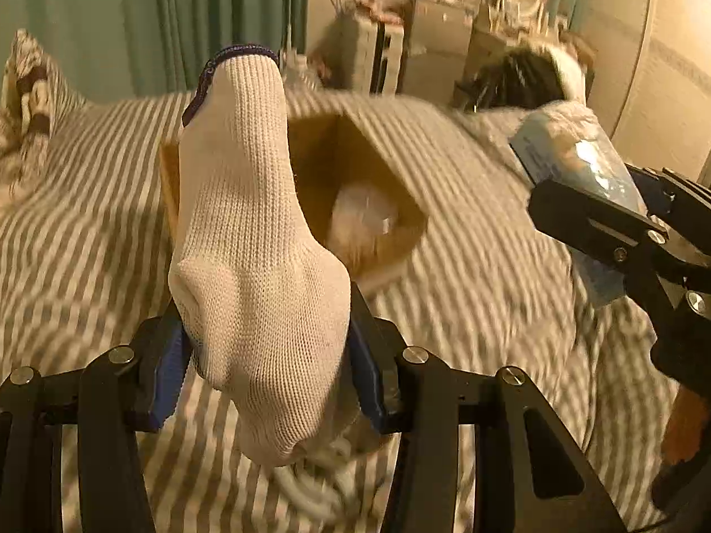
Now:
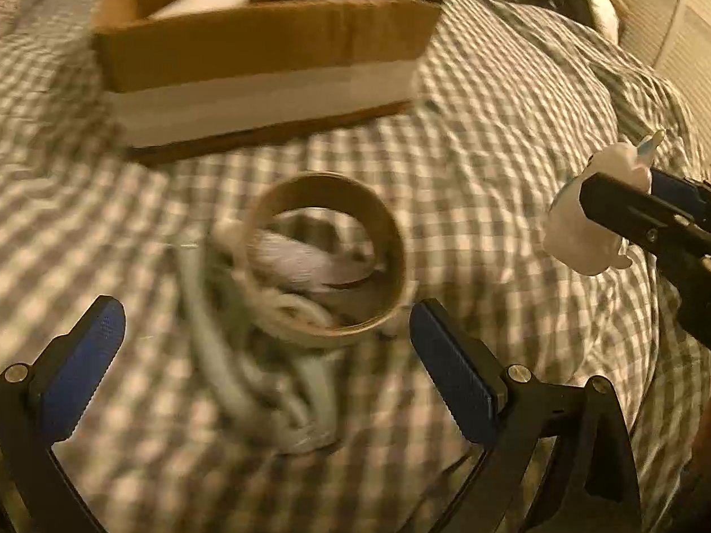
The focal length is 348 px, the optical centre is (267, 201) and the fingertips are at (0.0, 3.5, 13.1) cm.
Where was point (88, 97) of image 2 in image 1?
[143, 281]
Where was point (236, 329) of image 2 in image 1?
[297, 462]
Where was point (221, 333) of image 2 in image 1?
[289, 467]
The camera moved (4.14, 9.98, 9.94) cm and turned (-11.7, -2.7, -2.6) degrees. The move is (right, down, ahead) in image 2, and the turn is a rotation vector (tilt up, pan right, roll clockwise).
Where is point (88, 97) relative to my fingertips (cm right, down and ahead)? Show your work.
Match in image 1: (143, 281)
Lens distortion: too large to triangulate
Depth ≈ 25.9 cm
Right of the camera ≈ -15.2 cm
Down from the camera ≈ -8.9 cm
Offset = (right, down, depth) − fingertips = (-15.2, -8.9, 25.9) − (0.0, 3.5, 13.1) = (-15.2, -12.4, 12.8) cm
Between the fingers? no
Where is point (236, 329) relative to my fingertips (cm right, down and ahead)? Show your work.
Match in image 1: (297, 462)
Lens distortion: too large to triangulate
Depth ≈ 16.4 cm
Right of the camera ≈ -1.5 cm
Down from the camera ≈ 6.3 cm
Offset = (right, down, depth) − fingertips = (-1.5, 6.3, 16.4) − (0.0, 3.5, 13.1) = (-1.5, 2.8, 3.3) cm
Between the fingers? no
